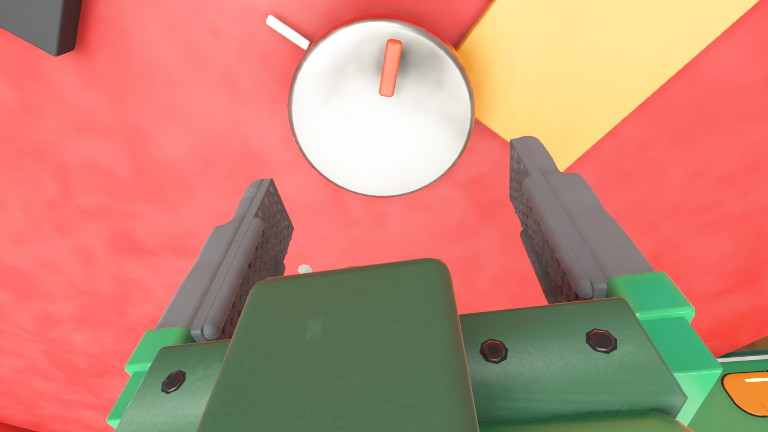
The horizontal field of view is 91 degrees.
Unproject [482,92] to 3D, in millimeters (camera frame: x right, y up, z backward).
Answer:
(64, 80, -244)

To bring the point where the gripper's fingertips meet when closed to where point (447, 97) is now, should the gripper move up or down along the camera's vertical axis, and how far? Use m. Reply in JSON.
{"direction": "up", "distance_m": 0.054}

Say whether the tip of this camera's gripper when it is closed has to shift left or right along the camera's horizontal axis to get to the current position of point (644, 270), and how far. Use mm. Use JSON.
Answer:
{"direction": "right", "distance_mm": 55}

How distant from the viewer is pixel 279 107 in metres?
0.263

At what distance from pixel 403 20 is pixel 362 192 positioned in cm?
10.5

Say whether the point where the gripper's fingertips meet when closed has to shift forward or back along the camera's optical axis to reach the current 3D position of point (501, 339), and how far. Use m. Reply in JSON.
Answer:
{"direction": "back", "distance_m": 0.091}

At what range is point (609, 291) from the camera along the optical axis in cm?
8.3

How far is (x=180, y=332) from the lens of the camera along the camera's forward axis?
0.310 ft

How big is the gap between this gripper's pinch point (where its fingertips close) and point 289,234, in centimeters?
5.0

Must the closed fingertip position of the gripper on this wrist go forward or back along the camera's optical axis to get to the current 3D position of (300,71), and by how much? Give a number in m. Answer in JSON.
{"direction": "forward", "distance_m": 0.046}

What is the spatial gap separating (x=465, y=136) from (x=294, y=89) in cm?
10.2

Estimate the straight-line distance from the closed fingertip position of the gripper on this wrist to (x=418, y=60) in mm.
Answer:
82

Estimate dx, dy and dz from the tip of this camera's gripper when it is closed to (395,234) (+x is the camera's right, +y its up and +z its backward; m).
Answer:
(0.007, -0.028, -0.173)

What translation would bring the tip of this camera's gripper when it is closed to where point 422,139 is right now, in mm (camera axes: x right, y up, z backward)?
(19, 34, -68)

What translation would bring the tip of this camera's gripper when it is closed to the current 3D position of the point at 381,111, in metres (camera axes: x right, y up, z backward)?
(-0.005, 0.048, -0.058)

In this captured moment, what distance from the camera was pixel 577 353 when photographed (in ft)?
0.205

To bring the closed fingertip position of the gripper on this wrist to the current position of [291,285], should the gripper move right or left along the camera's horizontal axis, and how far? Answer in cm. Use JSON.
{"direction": "left", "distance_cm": 1.7}

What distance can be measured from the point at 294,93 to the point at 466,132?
101mm

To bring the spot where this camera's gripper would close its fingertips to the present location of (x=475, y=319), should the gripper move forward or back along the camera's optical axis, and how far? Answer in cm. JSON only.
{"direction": "back", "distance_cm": 8.6}

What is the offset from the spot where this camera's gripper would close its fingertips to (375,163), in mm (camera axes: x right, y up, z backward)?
(-9, 21, -79)
